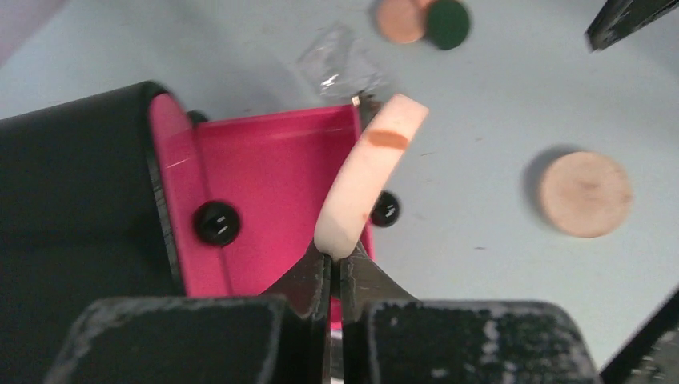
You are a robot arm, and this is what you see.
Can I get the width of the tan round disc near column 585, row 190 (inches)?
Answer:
3.6 inches
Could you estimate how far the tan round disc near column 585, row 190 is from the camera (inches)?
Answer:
13.6 inches
